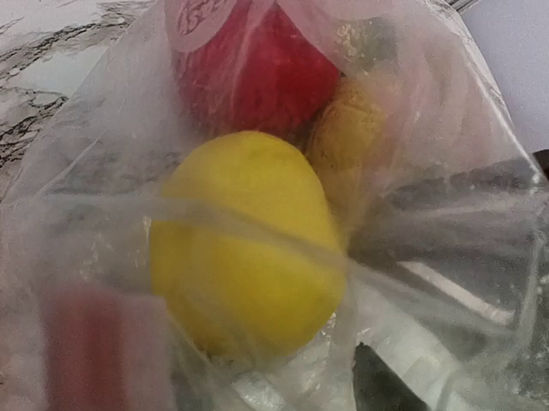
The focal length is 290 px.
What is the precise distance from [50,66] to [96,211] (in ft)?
0.28

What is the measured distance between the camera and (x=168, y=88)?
131 mm

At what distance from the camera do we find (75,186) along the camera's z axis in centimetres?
10.3

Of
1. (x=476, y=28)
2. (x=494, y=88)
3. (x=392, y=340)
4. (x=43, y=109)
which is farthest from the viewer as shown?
(x=476, y=28)

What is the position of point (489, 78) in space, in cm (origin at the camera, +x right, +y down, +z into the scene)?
(37.3, -23.7, 38.4)

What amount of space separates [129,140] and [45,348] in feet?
0.32

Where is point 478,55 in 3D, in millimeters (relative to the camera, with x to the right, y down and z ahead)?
(365, -288, 393)

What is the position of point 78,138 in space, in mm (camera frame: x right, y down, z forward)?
(-91, -33, 107)

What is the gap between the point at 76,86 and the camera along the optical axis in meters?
0.11

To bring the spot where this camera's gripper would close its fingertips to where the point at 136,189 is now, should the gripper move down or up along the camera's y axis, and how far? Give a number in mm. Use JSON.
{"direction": "up", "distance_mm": 63}

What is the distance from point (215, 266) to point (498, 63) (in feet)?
2.08

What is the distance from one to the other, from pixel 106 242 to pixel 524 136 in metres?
0.63

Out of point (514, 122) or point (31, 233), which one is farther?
point (514, 122)

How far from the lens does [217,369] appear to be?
110 mm

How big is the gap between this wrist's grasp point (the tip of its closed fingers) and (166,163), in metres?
0.10

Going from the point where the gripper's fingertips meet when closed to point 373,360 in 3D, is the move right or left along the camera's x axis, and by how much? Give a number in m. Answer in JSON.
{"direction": "right", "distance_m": 0.028}

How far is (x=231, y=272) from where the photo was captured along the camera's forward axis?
8.2 centimetres

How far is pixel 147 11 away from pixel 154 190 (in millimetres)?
115

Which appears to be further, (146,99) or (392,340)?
(392,340)

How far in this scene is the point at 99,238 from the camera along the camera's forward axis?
0.10 meters

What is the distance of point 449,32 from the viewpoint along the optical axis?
1.121ft

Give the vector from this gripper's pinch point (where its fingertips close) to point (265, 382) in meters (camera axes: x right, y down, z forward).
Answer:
(-0.008, 0.028, 0.028)

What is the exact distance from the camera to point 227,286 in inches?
3.23

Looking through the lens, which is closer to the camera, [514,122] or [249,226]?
[249,226]

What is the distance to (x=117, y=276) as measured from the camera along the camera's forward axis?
10.4 centimetres

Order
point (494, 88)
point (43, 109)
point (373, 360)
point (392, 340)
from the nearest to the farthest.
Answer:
point (373, 360) < point (43, 109) < point (392, 340) < point (494, 88)
